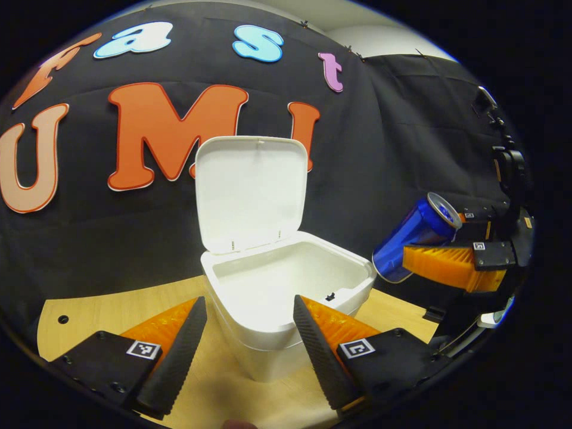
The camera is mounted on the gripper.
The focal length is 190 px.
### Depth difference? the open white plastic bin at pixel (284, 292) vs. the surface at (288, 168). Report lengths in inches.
2.7 inches

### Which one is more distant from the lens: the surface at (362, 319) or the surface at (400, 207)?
the surface at (400, 207)

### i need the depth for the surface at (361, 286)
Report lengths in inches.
8.3 inches

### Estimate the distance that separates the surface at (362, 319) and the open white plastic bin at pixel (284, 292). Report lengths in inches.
9.2 inches

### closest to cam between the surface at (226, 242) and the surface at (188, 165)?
the surface at (226, 242)

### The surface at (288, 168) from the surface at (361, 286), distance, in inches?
9.0 inches

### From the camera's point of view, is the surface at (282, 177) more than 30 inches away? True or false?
false

